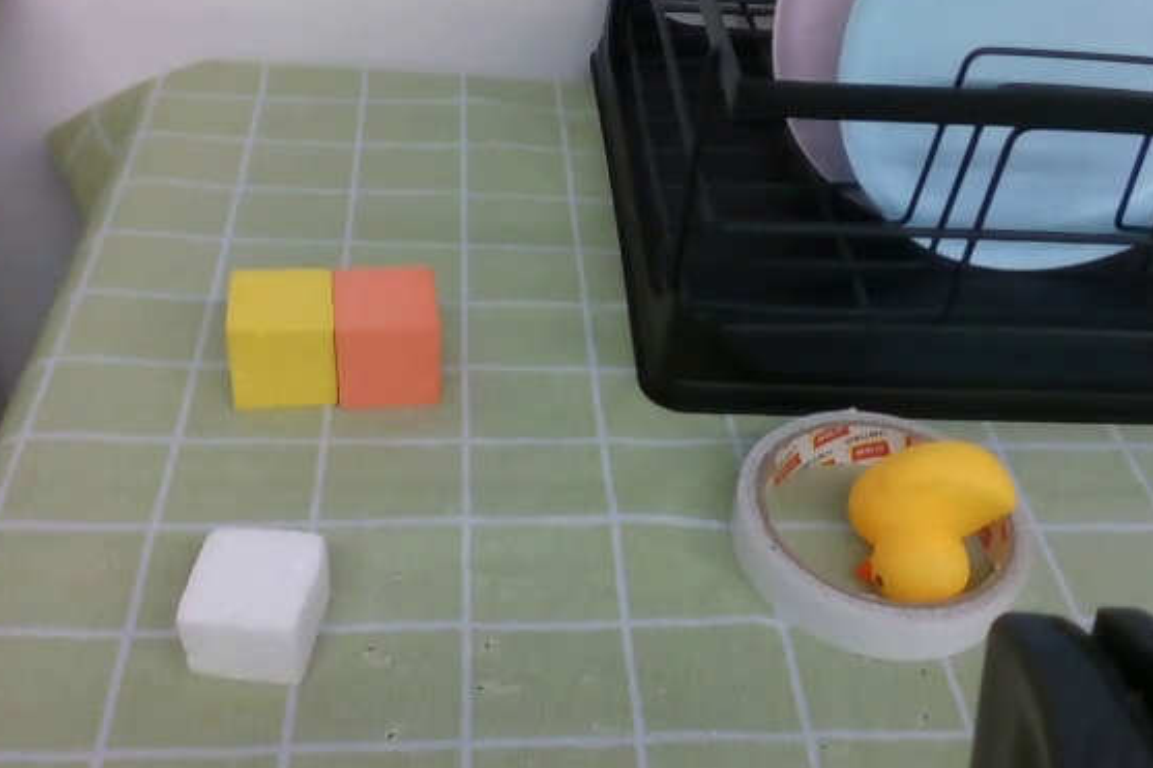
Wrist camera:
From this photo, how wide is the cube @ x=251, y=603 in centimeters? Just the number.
3.9

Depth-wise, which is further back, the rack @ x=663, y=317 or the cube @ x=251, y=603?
rack

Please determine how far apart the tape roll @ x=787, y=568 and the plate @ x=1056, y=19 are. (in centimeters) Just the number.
26.1

